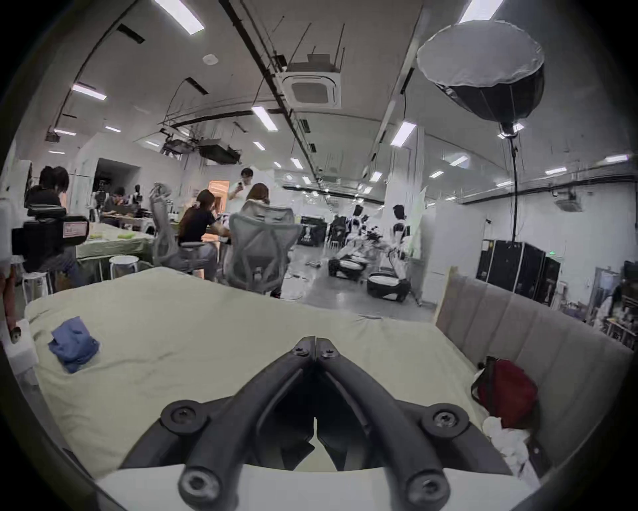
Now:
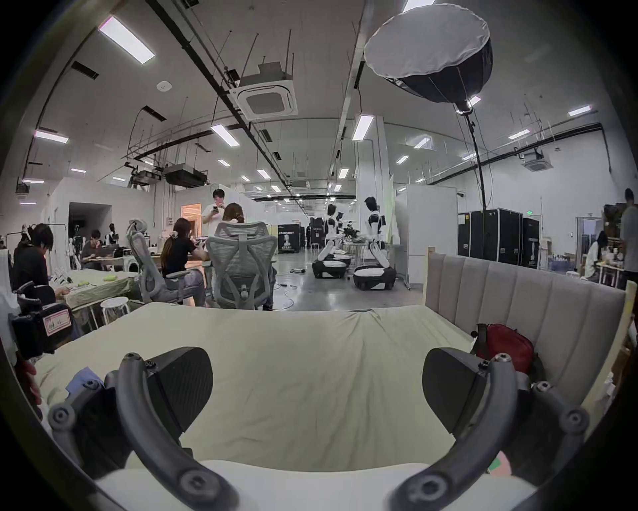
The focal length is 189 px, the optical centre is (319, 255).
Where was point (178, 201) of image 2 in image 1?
[208, 175]
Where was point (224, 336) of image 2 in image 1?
[225, 315]
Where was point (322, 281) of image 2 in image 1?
[335, 280]
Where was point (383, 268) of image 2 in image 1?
[398, 279]
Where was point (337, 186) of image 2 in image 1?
[367, 188]
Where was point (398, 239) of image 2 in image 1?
[419, 253]
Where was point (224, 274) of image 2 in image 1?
[241, 253]
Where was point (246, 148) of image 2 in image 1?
[284, 135]
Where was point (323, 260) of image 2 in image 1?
[340, 259]
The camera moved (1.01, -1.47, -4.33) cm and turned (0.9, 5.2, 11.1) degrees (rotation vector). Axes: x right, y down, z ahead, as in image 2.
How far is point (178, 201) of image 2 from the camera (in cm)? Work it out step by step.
Match in image 1: (208, 175)
Lens distortion: too large to triangulate
Estimated depth ≈ 629.5 cm
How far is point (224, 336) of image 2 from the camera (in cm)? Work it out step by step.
Match in image 1: (225, 315)
Lens distortion: too large to triangulate
Estimated depth ≈ 76.3 cm
